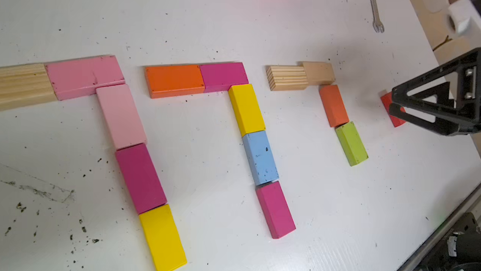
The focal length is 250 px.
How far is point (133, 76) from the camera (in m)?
0.279
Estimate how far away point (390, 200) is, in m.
0.417
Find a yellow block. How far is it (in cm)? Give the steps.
Position in the image: (162, 241)
Endpoints: (153, 209), (173, 270)
Span in the image = √((173 − 153)² + (270 − 209)²) = 64 px
True span ≈ 5.8 cm
Distance = focal length × true span / span in the image = 250 × 5.8 / 64 = 22.7 cm
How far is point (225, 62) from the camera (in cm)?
33.6
